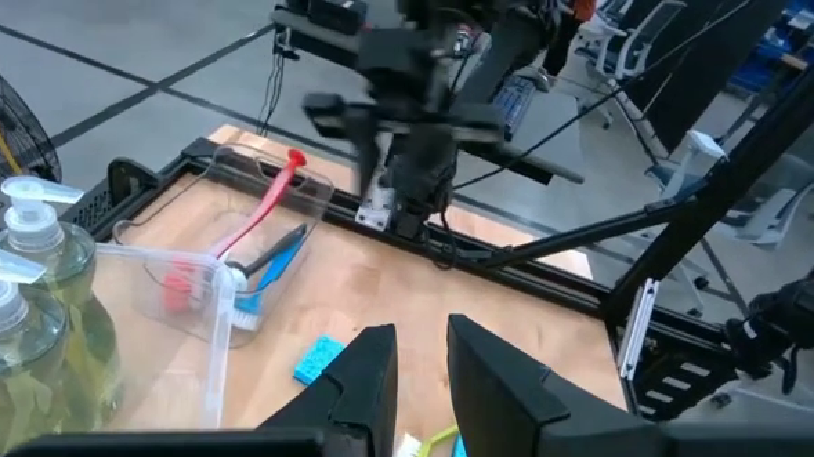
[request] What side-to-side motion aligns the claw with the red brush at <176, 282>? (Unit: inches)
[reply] left: 7.6
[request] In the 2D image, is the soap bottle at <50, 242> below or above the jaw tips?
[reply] above
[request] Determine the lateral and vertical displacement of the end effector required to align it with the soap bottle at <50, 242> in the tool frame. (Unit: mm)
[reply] left: 215 and down: 33
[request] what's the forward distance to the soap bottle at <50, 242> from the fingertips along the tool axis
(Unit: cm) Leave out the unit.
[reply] 16.6
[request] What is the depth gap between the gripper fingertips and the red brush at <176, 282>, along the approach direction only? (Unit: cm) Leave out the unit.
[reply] 27.6
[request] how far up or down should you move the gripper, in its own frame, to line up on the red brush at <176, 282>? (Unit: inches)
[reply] down: 4.3
